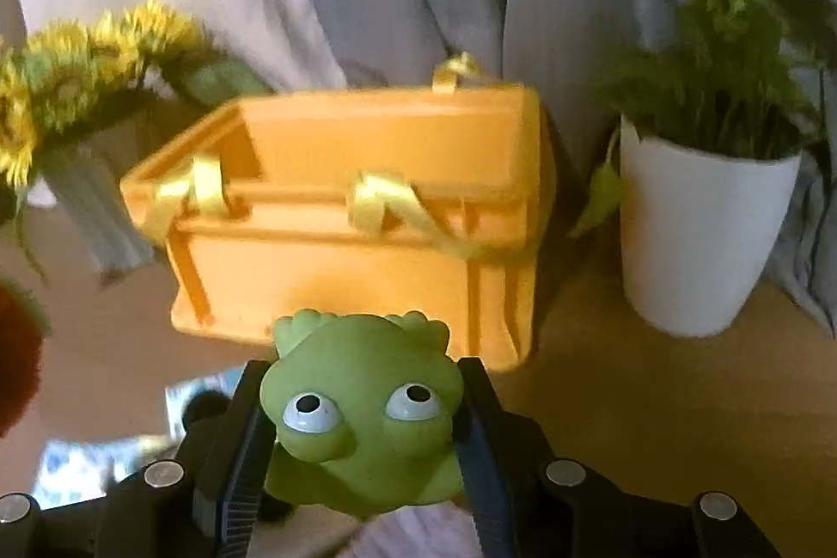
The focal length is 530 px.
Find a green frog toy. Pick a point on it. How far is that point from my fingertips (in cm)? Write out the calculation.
Where the fingertips would meet: at (367, 378), depth ≈ 12.9 cm
Green frog toy: at (361, 399), depth ≈ 9.5 cm
Forward = object depth - fingertip depth = 9.5 - 12.9 = -3.4 cm
Right of the fingertips ≈ -0.1 cm
Down from the fingertips ≈ -0.5 cm
Total distance = sqrt(forward^2 + right^2 + down^2) = sqrt((-3.4)^2 + (-0.1)^2 + (-0.5)^2) = 3.4 cm
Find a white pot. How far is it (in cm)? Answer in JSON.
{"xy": [699, 217], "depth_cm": 28.2}
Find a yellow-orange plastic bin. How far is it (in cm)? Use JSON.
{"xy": [279, 248], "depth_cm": 35.0}
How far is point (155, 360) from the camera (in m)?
0.401
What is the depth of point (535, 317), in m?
0.388
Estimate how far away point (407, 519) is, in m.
0.223
